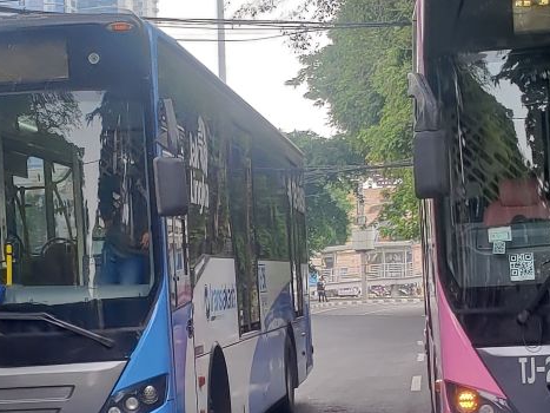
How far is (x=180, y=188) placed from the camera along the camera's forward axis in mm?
8008

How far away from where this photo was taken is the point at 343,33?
32427 mm

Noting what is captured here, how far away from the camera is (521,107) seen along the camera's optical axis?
24.3 feet

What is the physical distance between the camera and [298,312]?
1555 centimetres

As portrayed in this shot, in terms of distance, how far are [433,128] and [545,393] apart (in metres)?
1.59

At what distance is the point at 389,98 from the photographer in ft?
103

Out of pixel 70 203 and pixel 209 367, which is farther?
pixel 209 367

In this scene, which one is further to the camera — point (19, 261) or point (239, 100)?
point (239, 100)

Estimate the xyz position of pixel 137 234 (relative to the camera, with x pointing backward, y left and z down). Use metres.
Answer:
(-8.25, 0.88, 0.18)

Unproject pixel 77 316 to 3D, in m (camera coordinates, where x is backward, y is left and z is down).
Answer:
(-8.10, 1.25, 0.69)

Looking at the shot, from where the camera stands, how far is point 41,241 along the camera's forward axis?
8.14 meters

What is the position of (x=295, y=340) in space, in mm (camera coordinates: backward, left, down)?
(-15206, -235, 1575)

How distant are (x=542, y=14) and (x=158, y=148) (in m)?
2.57

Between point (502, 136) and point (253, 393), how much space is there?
5.28 m

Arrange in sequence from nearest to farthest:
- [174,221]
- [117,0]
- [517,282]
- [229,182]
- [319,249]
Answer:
[517,282] → [174,221] → [229,182] → [117,0] → [319,249]

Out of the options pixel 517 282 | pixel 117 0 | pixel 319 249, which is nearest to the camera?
pixel 517 282

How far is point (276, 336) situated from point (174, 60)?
4957 millimetres

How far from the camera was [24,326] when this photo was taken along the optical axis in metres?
8.08

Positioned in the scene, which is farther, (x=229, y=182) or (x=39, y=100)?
(x=229, y=182)

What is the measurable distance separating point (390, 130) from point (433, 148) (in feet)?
81.3

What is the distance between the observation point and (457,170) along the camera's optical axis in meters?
7.39

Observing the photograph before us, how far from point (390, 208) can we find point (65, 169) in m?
45.8

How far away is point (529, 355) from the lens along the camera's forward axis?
7.16 meters
